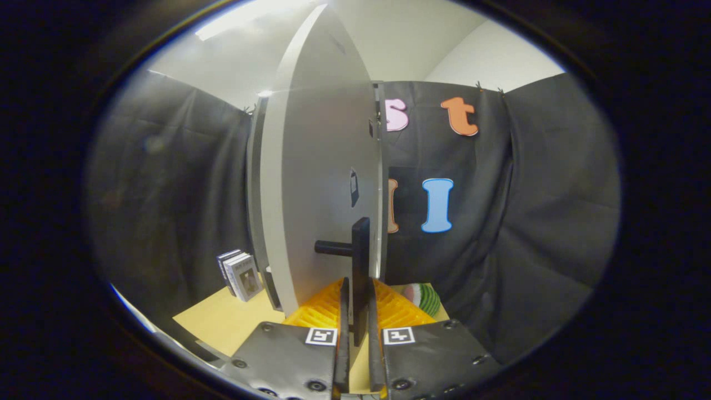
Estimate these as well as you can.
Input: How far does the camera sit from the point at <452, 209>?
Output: 1028 mm
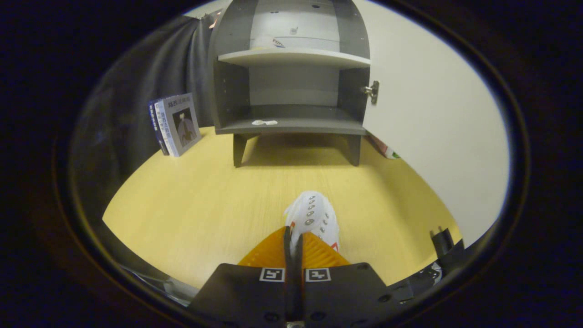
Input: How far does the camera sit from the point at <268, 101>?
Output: 508 mm
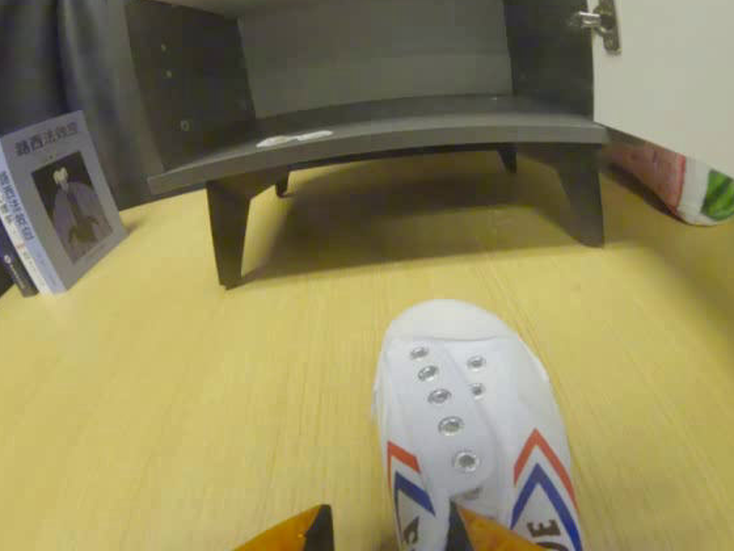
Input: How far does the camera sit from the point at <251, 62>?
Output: 488 mm
